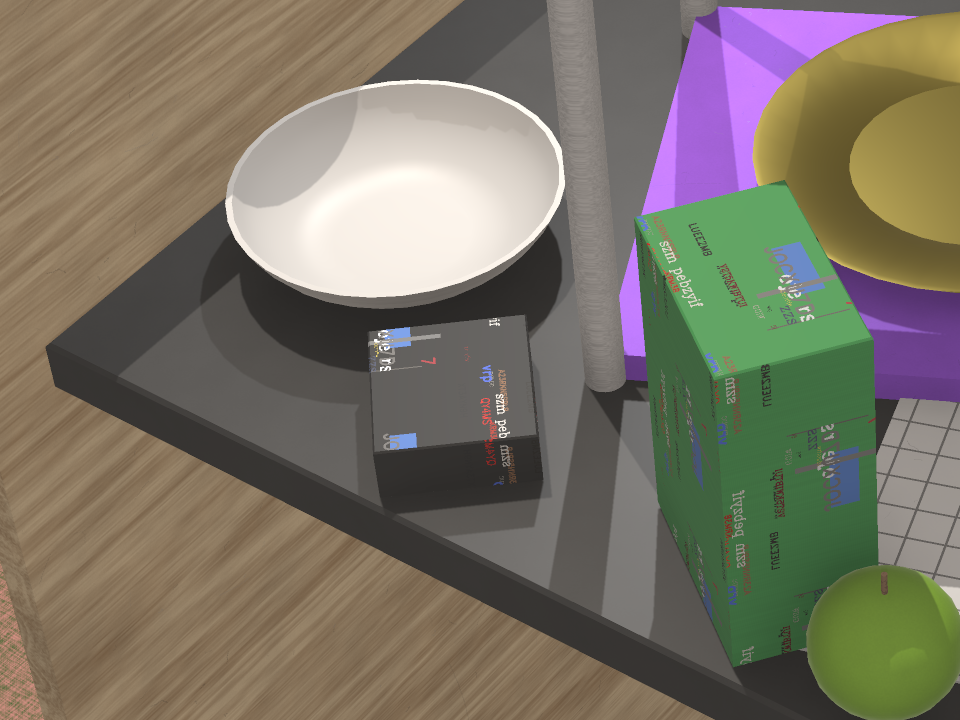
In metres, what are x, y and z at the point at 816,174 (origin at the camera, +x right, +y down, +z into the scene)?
(0.153, -0.084, 1.501)

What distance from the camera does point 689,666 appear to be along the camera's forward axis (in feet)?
4.333

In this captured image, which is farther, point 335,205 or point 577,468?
point 335,205

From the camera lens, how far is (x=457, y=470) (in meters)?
1.398

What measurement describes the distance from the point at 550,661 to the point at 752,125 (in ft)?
2.099

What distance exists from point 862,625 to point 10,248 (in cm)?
48.2

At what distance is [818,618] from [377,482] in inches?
8.79

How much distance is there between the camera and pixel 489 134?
155.3 cm

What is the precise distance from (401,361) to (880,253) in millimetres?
217

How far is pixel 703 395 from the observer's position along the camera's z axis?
1236 mm

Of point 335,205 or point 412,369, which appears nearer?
point 412,369

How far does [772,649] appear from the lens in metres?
1.312

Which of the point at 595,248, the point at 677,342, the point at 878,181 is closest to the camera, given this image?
the point at 677,342

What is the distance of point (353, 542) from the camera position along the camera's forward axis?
6.115ft

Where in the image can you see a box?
[757, 412]

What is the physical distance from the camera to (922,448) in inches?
54.95

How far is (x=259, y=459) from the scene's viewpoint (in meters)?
1.441

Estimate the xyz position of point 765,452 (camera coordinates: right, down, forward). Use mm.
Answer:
(107, 35, 1240)
